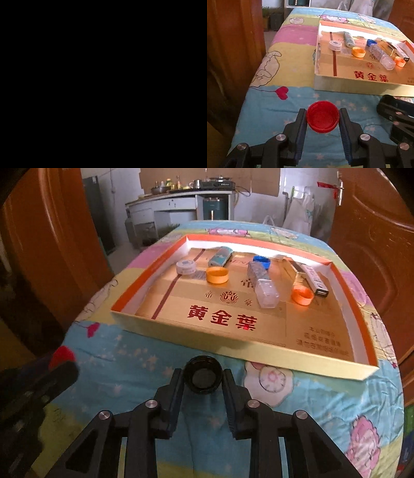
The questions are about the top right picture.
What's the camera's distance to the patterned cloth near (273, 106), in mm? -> 179 millimetres
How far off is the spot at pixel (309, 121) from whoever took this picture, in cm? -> 11.2 centimetres
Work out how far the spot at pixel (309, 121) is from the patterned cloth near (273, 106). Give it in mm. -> 84 millimetres
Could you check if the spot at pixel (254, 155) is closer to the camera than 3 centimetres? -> No
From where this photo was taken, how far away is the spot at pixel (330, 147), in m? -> 0.145 metres
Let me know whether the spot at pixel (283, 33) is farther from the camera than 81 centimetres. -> No
